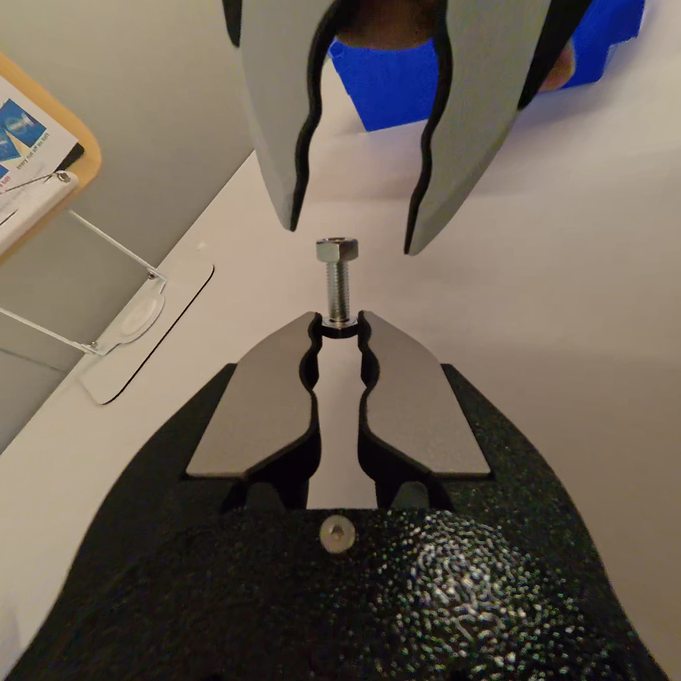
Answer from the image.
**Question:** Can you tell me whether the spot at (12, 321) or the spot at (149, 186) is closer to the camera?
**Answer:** the spot at (12, 321)

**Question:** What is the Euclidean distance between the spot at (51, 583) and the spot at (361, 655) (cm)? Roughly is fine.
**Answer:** 34 centimetres

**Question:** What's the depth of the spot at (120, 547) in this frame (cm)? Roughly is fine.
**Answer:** 5 centimetres

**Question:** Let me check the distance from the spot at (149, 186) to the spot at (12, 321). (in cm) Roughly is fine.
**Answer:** 28 centimetres

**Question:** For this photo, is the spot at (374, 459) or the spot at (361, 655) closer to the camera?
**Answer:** the spot at (361, 655)

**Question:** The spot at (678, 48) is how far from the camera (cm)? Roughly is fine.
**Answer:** 23 centimetres

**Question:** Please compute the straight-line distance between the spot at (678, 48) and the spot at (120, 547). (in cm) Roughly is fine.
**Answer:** 45 centimetres

